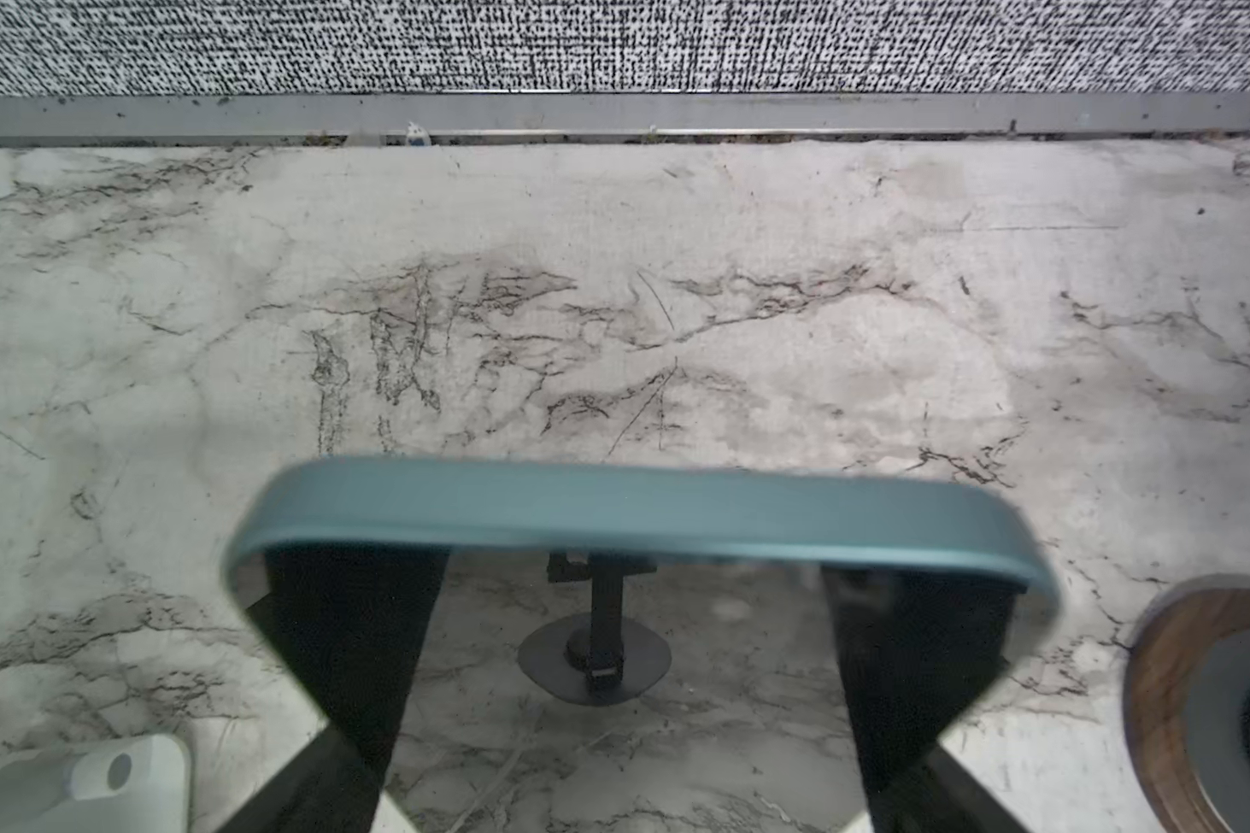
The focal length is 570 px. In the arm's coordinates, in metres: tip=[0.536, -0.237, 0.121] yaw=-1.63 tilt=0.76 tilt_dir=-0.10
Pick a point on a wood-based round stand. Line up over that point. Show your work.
Wood-based round stand: pixel (1217, 614)
Spot straight below the gripper: (601, 657)
Offset right in the image: about 0.211 m
Offset up in the image: about 0.011 m
Image right, in the arm's axes = (cos(yaw), sin(yaw)) = (cos(-1.63), sin(-1.63)) = (-0.059, -0.998)
Image up, in the arm's axes = (-sin(yaw), cos(yaw)) = (0.998, -0.059)
Move = offset right * image right + offset up * image up = 0.211 * (-0.059, -0.998) + 0.011 * (0.998, -0.059) = (-0.001, -0.211) m
Goal = tip + move = (0.536, -0.237) + (-0.001, -0.211) = (0.535, -0.448) m
Length of the move = sqrt((-0.001)^2 + (-0.211)^2) = 0.211 m
Lined up already (within 0.02 m)? 0.211 >= 0.02, so no
